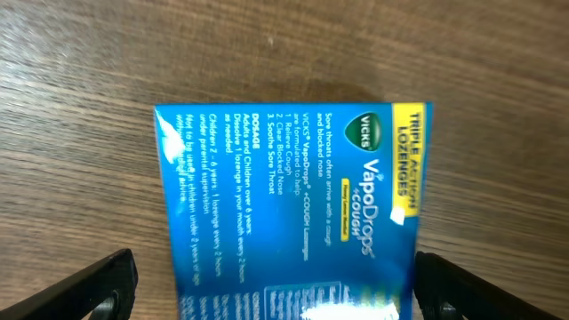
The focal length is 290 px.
Query: Find the depth of point (412, 29).
Result: 11.3cm
Query: depth from camera for point (164, 133)
Result: 7.8cm
Query: Going by depth from the camera, is point (51, 98) the nearer one relative to point (566, 163)?
Result: yep
Query: What's the z-distance of point (111, 116) from the camera?
Result: 10.4cm
Query: What's the depth of point (405, 38) in this frame?
Result: 11.3cm
Query: please estimate depth for point (119, 36)
Result: 10.0cm
